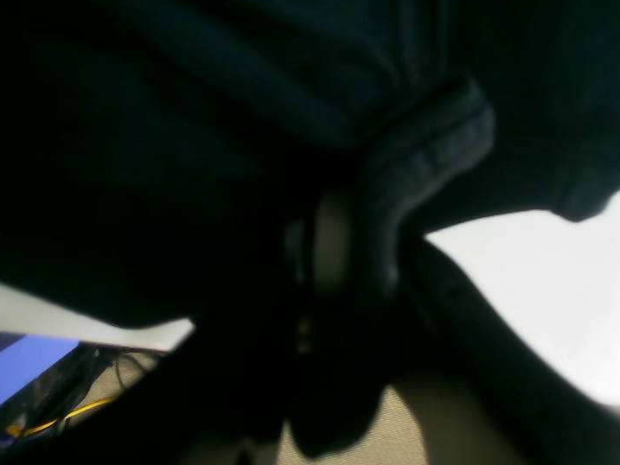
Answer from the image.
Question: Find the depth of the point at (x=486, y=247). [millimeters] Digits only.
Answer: 142

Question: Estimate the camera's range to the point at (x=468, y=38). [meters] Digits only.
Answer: 0.112

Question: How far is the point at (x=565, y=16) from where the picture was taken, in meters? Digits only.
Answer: 0.109

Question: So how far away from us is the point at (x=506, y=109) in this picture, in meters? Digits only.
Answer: 0.116

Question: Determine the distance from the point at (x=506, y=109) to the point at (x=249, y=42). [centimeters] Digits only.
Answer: 6.5

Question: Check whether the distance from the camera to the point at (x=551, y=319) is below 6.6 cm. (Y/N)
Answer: N.

